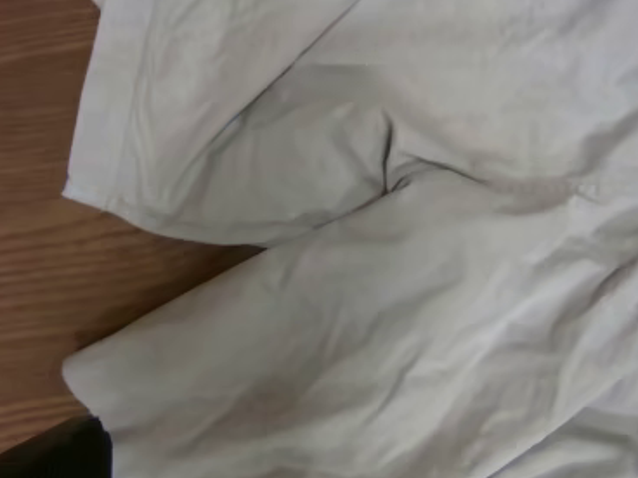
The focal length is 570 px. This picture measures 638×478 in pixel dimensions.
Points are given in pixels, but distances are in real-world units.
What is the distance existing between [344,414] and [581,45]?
0.931 feet

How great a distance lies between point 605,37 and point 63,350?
0.399 meters

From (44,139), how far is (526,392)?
0.346 metres

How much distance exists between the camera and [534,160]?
1.152 ft

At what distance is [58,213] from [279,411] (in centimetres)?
18.6

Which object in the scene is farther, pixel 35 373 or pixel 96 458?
pixel 35 373

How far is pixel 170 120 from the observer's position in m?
0.358

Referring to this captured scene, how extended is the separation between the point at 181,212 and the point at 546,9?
0.864ft

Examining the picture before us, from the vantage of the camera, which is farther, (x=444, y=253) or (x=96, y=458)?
(x=444, y=253)

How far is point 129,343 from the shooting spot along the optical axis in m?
0.368

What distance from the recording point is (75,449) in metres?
0.090

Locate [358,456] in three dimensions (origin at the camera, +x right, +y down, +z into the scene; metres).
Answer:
(0.026, 0.144, 0.369)

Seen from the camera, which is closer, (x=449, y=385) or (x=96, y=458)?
(x=96, y=458)

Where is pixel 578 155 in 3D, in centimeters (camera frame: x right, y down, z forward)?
(16.8, -5.5, 35.0)

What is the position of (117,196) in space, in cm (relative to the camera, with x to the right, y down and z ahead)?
(-12.3, -2.6, 36.3)

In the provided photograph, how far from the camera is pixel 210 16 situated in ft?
1.157

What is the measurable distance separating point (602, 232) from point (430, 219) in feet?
0.377

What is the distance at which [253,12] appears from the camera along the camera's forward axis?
35.1 cm

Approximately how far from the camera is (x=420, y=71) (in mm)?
350

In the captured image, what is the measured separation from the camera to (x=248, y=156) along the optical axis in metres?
0.358

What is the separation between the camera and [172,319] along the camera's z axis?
0.366 metres
